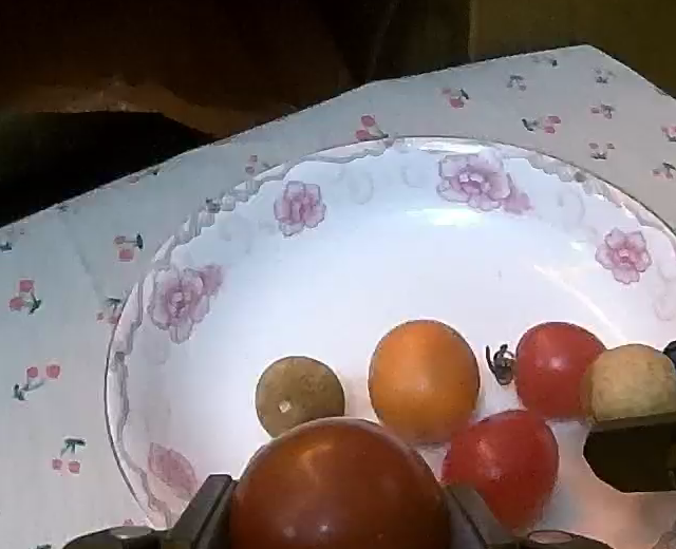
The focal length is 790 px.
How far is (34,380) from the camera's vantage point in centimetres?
25.7

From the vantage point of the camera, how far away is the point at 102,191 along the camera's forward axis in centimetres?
32.5

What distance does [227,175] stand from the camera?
321 millimetres

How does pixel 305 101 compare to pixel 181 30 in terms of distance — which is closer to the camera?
pixel 181 30

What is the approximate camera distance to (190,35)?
0.386 meters

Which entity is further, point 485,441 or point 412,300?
point 412,300

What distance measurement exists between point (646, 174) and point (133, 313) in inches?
8.37

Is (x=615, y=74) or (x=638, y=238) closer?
(x=638, y=238)

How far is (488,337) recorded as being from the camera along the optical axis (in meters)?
0.248

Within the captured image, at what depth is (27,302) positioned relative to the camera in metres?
0.284

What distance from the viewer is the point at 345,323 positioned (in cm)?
25.6

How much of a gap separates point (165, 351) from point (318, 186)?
82 millimetres

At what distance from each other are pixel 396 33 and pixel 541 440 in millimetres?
292

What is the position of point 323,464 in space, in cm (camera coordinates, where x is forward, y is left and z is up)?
(12.8, 0.2, -3.1)

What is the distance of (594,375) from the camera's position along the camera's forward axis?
0.592 feet

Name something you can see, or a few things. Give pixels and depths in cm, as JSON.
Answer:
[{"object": "tomato", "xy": [339, 522], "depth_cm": 12.2}]

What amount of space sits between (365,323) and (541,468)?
0.277ft

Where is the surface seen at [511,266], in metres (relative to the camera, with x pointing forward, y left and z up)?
(0.265, -0.059, 0.003)
